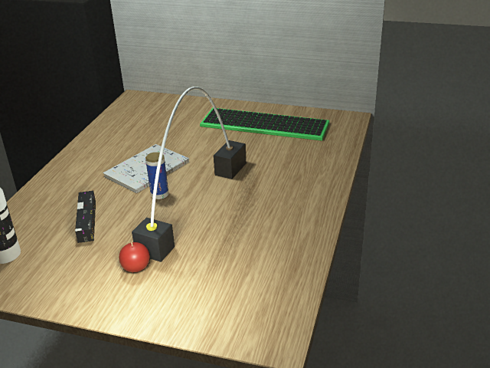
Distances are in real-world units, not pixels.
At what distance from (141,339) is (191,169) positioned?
2.284ft

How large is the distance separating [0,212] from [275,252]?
684mm

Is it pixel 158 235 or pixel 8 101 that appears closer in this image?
pixel 158 235

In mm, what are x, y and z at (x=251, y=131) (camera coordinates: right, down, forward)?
(22, -180, 2091)

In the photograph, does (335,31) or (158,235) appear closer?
(158,235)

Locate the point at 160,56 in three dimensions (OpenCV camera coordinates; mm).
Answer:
(-320, -482, 2309)

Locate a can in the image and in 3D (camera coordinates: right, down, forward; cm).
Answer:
[151, 172], at (-26.2, -3.1, 171.9)

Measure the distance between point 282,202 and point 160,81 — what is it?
0.889m

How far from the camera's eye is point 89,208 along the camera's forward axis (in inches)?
65.94

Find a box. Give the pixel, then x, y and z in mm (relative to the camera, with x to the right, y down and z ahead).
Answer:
(86, 217), at (-427, 90, 1642)

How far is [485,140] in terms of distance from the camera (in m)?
3.841

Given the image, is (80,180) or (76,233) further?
(80,180)

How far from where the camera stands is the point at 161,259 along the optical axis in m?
1.536

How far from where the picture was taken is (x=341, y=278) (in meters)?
2.643

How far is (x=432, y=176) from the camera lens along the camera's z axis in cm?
351.6

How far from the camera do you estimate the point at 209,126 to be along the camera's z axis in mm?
2130

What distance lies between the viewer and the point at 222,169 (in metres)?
1.844

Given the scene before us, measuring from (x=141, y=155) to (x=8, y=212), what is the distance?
1.770 ft

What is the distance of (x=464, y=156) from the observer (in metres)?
3.695
